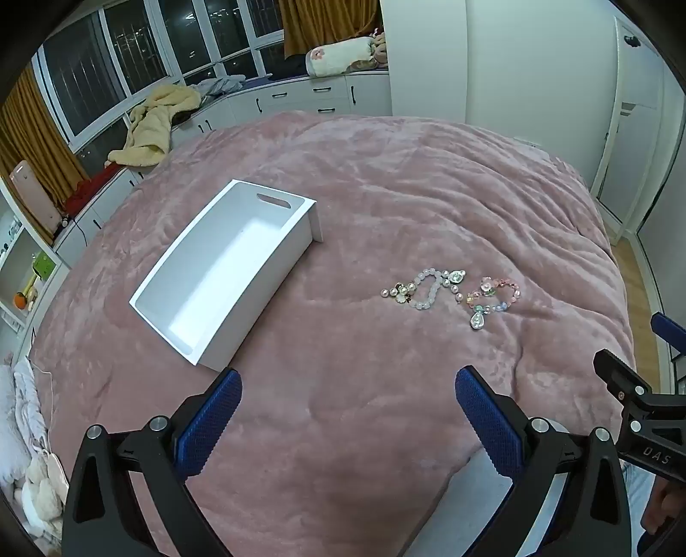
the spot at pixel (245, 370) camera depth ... 35.5 centimetres
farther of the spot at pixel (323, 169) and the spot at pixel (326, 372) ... The spot at pixel (323, 169)
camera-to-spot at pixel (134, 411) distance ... 31.5 centimetres
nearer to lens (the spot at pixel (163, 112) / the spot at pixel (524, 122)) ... The spot at pixel (524, 122)
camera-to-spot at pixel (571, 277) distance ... 31.1 centimetres
